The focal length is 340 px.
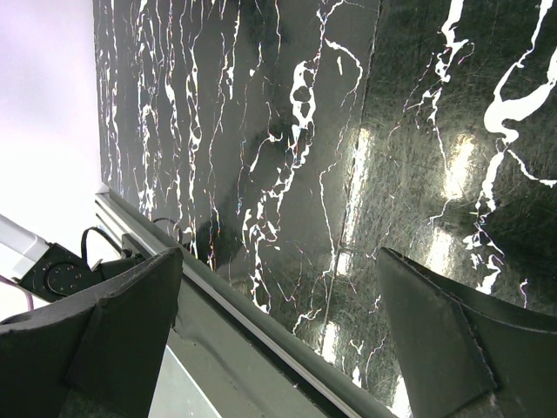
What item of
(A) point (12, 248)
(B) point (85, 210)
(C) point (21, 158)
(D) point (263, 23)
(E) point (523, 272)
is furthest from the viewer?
(B) point (85, 210)

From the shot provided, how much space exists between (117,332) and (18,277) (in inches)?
15.52

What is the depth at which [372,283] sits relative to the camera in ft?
0.68

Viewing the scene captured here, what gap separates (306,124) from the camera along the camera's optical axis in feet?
0.77

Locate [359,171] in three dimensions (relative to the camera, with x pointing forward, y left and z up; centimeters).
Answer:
(20.5, -4.7, 2.4)

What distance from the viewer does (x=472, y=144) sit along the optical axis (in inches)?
6.14

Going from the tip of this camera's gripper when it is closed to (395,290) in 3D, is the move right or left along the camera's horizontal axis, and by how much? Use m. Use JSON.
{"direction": "right", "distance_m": 0.044}

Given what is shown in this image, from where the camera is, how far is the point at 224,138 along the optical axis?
313 mm

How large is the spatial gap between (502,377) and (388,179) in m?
0.14

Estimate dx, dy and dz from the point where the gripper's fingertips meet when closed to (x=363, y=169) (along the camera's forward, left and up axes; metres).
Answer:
(0.054, -0.050, 0.045)

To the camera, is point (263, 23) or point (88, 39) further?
point (88, 39)

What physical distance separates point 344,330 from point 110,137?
21.14 inches

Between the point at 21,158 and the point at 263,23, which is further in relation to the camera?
the point at 21,158

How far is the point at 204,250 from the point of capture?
37.0 cm

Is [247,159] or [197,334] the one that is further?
[197,334]

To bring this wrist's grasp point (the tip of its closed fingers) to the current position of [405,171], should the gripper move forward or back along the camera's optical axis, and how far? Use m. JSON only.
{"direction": "forward", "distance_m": 0.033}

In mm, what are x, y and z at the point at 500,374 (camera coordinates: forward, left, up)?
(66, -43, -32)

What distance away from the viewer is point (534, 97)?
5.37 inches

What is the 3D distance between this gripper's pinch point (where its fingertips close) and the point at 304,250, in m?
0.10

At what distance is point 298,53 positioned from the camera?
0.23 meters

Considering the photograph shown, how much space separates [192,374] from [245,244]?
0.22 m

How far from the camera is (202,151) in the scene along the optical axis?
0.35 metres

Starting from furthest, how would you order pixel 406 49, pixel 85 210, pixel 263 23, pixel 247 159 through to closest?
1. pixel 85 210
2. pixel 247 159
3. pixel 263 23
4. pixel 406 49

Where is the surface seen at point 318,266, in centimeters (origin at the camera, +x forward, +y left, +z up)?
(24.1, -2.5, -3.8)

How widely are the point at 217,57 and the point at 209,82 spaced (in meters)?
0.02

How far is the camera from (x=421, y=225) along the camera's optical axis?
0.588ft

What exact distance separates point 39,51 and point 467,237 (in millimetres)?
713
